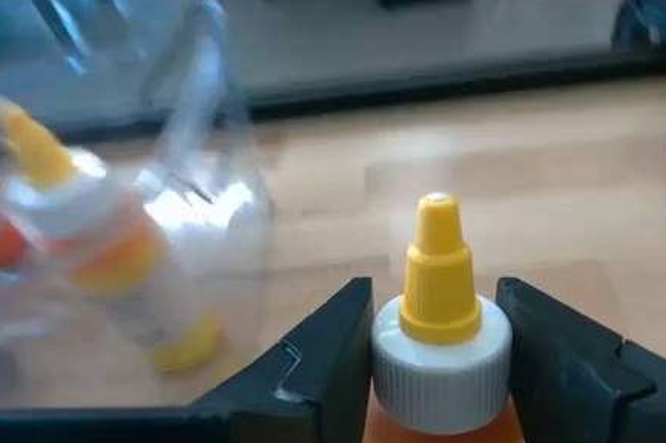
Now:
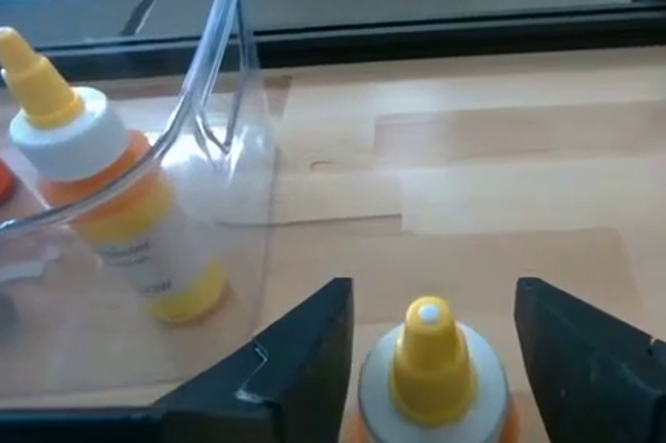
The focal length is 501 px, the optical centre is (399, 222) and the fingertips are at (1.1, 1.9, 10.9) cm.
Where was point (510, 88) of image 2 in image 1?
[498, 130]
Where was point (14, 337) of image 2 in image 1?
[17, 392]
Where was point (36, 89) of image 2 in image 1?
[35, 156]
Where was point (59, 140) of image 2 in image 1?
[58, 201]
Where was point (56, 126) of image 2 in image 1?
[55, 189]
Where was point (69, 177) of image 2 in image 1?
[69, 235]
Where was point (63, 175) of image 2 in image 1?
[63, 234]
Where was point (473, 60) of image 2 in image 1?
[462, 106]
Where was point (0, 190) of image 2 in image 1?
[12, 252]
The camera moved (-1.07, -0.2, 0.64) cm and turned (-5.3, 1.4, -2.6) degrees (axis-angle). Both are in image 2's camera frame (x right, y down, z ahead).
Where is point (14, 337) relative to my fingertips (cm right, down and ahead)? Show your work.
Same point in image 1: (17, 392)
Lens distortion: small
With the camera's turn undone = (17, 392) rotated by (5.3, -1.4, 2.6) degrees = (1, 327)
Shift in x = 1 - 14 = -13 px
Pixels from centre = 1 - 399 = -398 px
Depth = (focal length * move right - pixels from centre * move ahead) / shift = (501 * (-1.07) - (-398) * 0.64) / (-13) = (-536.07 - (-254.72)) / (-13) = -281.35 / (-13) = 21.6 cm
Right of the camera ≈ -16.9 cm
Down from the camera ≈ 5.1 cm
From the fingertips = (right, down, depth) - fingertips = (-16.9, 5.1, 21.6) - (1.1, 1.9, 10.9) = (-18.0, 3.2, 10.7) cm
Is that point where the fingertips would close? no
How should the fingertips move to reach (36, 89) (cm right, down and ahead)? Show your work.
Same point in image 1: (35, 156)
Lens distortion: small
With the camera's turn undone = (35, 156) rotated by (5.3, -1.4, 2.6) degrees = (14, 89)
Shift in x = 14 - 36 = -22 px
Pixels from centre = 14 - 399 = -385 px
Depth = (focal length * move right - pixels from centre * move ahead) / shift = (501 * (-1.07) - (-385) * 0.64) / (-22) = (-536.07 - (-246.4)) / (-22) = -289.67 / (-22) = 13.2 cm
Right of the camera ≈ -9.7 cm
Down from the camera ≈ -3.6 cm
From the fingertips = (right, down, depth) - fingertips = (-9.7, -3.6, 13.2) - (1.1, 1.9, 10.9) = (-10.8, -5.5, 2.3) cm
Is that point where the fingertips would close? no
